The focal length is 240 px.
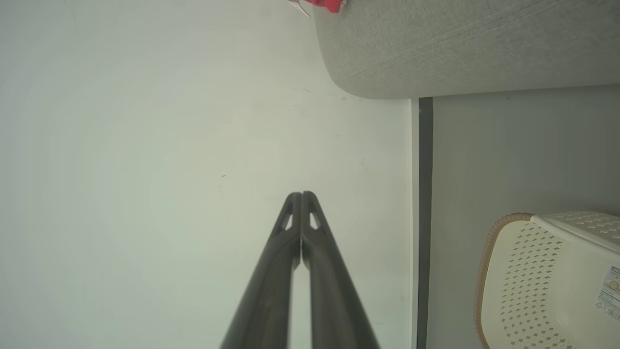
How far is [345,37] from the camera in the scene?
30.2 cm

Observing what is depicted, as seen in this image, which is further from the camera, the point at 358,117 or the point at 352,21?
the point at 358,117

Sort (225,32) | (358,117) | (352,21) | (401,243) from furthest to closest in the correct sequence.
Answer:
(401,243) → (358,117) → (225,32) → (352,21)

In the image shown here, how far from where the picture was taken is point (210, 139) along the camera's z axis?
0.562 m

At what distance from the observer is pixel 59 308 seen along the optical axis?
59.1cm

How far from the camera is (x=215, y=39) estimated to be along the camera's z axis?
0.510m

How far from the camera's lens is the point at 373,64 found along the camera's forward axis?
0.280 m

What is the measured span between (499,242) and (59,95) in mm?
895

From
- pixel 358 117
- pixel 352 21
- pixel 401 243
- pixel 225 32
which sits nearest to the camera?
pixel 352 21

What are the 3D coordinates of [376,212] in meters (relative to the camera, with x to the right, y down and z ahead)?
(0.183, 0.107, 0.687)

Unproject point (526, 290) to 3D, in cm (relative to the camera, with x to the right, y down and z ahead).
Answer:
(36.8, 19.8, 39.8)

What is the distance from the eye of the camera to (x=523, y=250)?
14.71 inches

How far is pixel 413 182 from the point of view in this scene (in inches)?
26.72

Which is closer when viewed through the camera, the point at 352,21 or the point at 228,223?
the point at 352,21

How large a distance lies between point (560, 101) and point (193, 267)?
838 millimetres

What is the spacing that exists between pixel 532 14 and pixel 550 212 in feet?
1.385

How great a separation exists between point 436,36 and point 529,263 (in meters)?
0.421

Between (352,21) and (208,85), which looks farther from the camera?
(208,85)

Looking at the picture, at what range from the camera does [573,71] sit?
140 millimetres

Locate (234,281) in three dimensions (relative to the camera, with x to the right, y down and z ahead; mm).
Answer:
(-220, 300, 667)

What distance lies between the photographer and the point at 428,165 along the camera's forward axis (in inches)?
26.42

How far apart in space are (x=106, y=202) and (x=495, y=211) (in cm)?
88.5

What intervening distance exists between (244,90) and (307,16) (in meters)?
0.217
